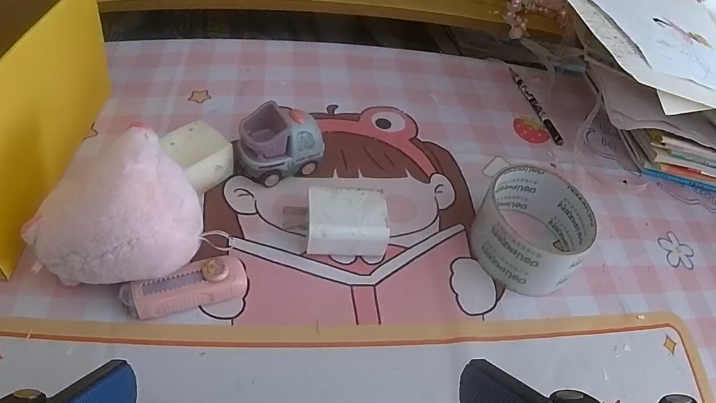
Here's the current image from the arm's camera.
Input: Mirror the photo across its vertical centre line. From the white sponge block at (201, 150), which way is the white charger plug now, left or right?
Output: left
Input: Suppose the pink plush toy gets nudged to the right in the picture; would it end up more centred?
Output: yes
Input: Rotate the picture so its left edge becomes the top. Is the pink plush toy now below or above the white charger plug?
Output: above
